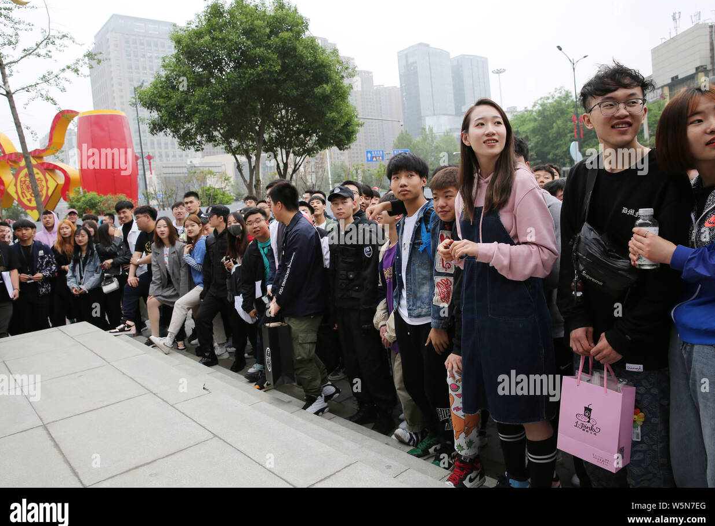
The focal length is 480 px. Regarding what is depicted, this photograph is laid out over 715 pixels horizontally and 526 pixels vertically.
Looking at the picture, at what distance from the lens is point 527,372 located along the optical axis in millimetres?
2362

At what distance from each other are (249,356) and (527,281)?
496cm

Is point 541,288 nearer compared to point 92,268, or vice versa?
point 541,288

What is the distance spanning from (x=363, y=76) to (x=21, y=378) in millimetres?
76098

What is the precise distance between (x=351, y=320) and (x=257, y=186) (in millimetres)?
16352

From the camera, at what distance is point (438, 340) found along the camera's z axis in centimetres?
310

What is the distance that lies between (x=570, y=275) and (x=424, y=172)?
145 cm

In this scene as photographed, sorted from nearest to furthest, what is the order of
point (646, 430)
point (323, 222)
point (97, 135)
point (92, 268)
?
point (646, 430)
point (323, 222)
point (92, 268)
point (97, 135)

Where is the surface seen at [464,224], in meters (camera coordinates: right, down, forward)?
(0.59, -0.22, 2.66)

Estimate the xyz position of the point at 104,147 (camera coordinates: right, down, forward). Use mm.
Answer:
(-15270, -6988, 28918)

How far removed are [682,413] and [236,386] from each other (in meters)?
4.10

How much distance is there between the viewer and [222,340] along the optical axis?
661 centimetres

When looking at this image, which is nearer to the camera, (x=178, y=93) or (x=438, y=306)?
(x=438, y=306)

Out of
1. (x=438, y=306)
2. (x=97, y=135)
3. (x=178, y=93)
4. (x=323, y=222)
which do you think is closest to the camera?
(x=438, y=306)

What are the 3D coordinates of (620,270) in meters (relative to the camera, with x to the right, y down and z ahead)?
(1.12, 0.03, 2.04)

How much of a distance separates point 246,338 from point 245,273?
1.18 metres

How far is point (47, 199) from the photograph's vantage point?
26.3 metres

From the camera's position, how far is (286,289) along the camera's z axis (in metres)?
4.47

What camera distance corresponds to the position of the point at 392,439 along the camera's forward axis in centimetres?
386

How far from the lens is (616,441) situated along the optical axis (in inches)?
79.4

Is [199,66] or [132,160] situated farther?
[132,160]

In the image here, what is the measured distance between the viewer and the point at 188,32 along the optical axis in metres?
15.8

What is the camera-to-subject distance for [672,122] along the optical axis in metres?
2.00
